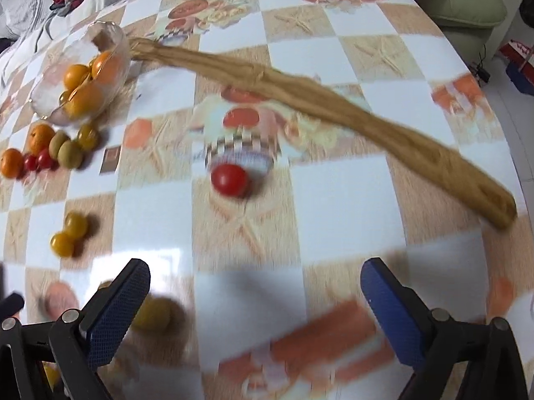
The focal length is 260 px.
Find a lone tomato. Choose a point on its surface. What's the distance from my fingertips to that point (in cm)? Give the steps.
Where the fingertips would meet: at (256, 259), depth ≈ 12.9 cm
Lone tomato: at (229, 179), depth ≈ 14.8 cm
Forward = object depth - fingertip depth = 14.8 - 12.9 = 1.9 cm
Right of the fingertips ≈ -1.5 cm
Down from the fingertips ≈ -4.2 cm
Straight-line distance = sqrt(forward^2 + right^2 + down^2) = sqrt(1.9^2 + (-1.5)^2 + (-4.2)^2) = 4.8 cm
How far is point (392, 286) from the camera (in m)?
0.082
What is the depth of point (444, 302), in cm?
11.6
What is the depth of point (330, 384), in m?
0.113
